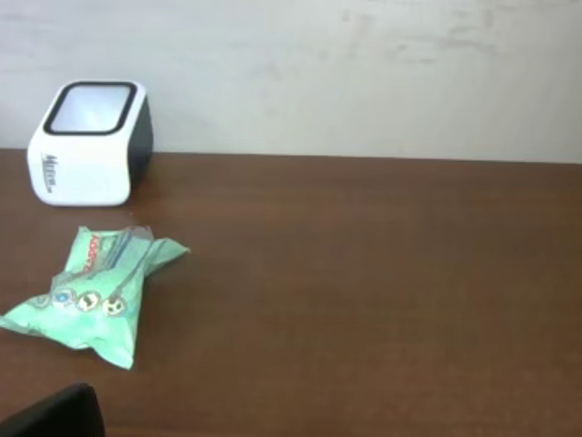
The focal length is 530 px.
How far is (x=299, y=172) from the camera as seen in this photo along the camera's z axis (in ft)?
1.943

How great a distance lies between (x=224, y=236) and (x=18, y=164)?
29.4cm

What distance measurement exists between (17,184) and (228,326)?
1.101ft

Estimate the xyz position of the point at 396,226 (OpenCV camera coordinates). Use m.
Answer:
(0.098, 0.008, 0.480)

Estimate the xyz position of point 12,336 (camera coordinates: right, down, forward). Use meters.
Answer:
(-0.181, 0.078, 0.376)

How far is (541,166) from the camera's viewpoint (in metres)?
0.590

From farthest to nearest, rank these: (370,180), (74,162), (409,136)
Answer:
1. (409,136)
2. (370,180)
3. (74,162)

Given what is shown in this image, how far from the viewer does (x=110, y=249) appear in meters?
0.370

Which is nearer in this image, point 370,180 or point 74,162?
point 74,162

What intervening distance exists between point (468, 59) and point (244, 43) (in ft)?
0.793

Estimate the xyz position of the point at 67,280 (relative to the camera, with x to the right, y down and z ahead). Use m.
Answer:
(-0.136, 0.039, 0.350)

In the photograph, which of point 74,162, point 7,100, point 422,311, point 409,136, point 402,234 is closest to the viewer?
point 422,311

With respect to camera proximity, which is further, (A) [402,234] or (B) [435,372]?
(A) [402,234]

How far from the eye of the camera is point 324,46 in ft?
1.866

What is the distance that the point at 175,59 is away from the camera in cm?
59.8

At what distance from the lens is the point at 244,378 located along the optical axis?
0.329m

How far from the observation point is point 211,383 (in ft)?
1.072

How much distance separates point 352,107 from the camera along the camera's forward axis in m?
0.599

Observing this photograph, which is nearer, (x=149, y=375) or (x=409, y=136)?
(x=149, y=375)

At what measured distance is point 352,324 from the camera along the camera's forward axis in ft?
1.204

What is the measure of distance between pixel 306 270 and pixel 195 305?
0.089 meters

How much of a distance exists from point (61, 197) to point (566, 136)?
0.541 metres

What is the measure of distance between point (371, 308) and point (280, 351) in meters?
0.075
